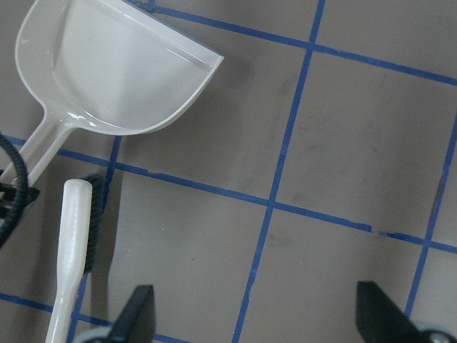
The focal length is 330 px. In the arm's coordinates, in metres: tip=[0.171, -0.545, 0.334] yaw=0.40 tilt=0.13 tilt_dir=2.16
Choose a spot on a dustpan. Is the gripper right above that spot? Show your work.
Dustpan: at (107, 69)
Where the gripper would land: (244, 218)
Gap right in the picture ≈ -0.198 m
Gap up in the picture ≈ 0.220 m
Picture right, in the arm's axes = (cos(yaw), sin(yaw)) = (cos(0.40), sin(0.40)) = (0.921, 0.389)
Picture up, in the arm's axes = (-sin(yaw), cos(yaw)) = (-0.389, 0.921)
Move = gap right × picture right + gap up × picture up = -0.198 × (0.921, 0.389) + 0.220 × (-0.389, 0.921) = (-0.268, 0.126) m
New position = tip + move = (0.171, -0.545) + (-0.268, 0.126) = (-0.097, -0.419) m
Distance to move = √((-0.268)² + 0.126²) = 0.296 m
Lined up (within 0.02 m)? 0.296 ≥ 0.02, so no
